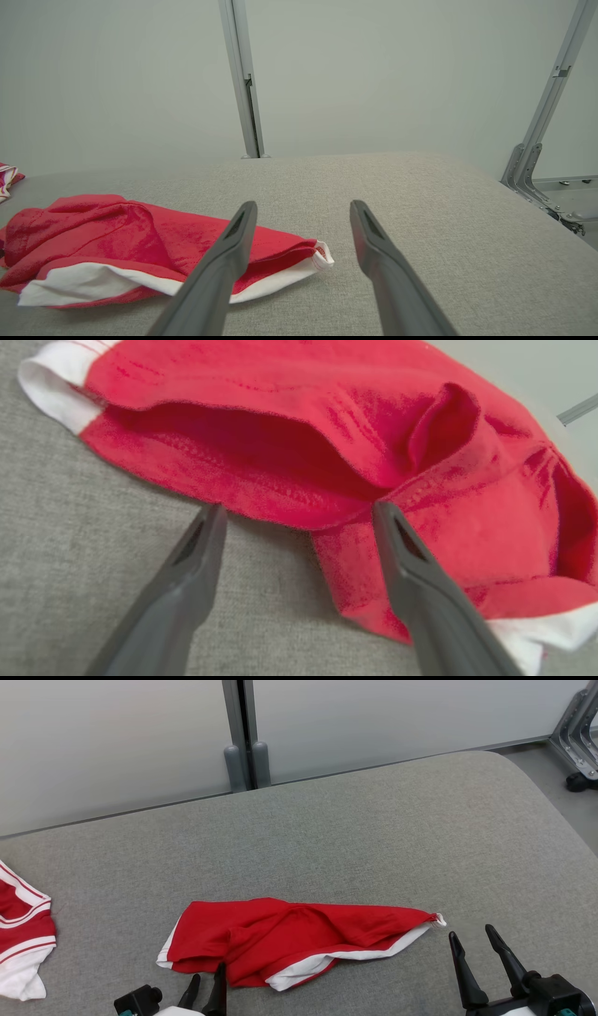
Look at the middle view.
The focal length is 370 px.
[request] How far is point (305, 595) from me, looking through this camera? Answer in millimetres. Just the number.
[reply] 137
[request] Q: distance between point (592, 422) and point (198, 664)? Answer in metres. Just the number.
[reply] 1.471
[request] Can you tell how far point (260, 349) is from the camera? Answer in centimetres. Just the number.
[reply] 12.3
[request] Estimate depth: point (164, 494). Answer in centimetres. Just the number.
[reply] 12.1
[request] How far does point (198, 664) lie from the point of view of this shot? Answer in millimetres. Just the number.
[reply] 109
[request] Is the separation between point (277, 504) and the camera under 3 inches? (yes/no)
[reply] No.
